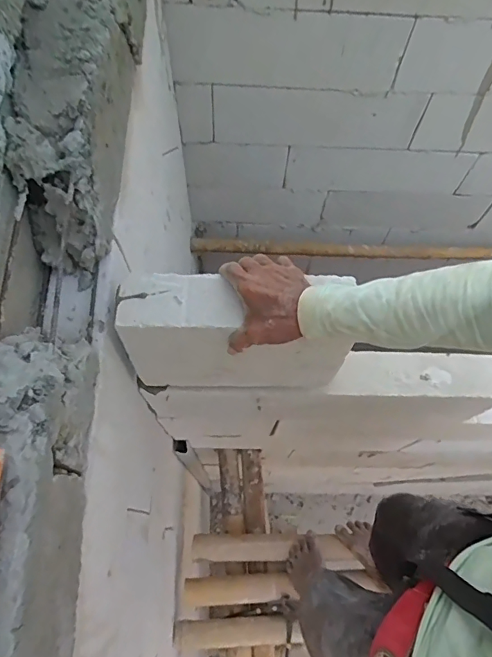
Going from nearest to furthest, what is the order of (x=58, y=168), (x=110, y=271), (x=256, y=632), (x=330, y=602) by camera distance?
(x=58, y=168) → (x=110, y=271) → (x=330, y=602) → (x=256, y=632)

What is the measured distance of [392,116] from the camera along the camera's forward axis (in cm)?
133.3

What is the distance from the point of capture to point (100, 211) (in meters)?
0.53

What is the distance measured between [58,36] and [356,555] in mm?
1246

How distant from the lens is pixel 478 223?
71.01 inches

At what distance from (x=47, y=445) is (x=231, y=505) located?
1.03 m

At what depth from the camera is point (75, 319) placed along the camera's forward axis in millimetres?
540

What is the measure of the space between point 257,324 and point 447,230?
163.0 centimetres

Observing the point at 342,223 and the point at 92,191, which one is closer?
the point at 92,191

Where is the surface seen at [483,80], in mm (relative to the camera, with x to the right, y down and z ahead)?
(637, -664, 1226)

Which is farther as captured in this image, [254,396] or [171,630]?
[171,630]

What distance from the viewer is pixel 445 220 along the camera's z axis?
1.79m

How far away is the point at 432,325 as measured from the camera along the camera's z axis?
42.1 cm

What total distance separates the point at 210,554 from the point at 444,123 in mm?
1400

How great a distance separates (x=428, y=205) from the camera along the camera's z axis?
67.74 inches

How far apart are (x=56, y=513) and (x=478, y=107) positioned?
146.3cm

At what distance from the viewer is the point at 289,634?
1.16 metres

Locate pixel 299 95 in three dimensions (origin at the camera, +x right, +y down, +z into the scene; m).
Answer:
(0.150, -0.650, 1.276)

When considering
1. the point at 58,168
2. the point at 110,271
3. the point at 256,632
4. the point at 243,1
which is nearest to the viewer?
the point at 58,168

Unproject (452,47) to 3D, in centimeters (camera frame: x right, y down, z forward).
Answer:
(51.7, -70.3, 114.3)

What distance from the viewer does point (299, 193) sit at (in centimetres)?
166.7

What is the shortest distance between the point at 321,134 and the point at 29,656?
1.43 meters

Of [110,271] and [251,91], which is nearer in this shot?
[110,271]
